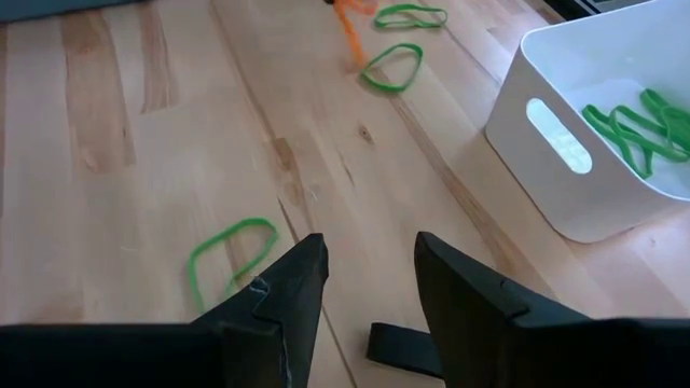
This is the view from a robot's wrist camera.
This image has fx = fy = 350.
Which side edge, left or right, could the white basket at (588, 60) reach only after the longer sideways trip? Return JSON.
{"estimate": "left"}
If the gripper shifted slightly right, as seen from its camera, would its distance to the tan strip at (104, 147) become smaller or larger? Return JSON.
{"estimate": "larger"}
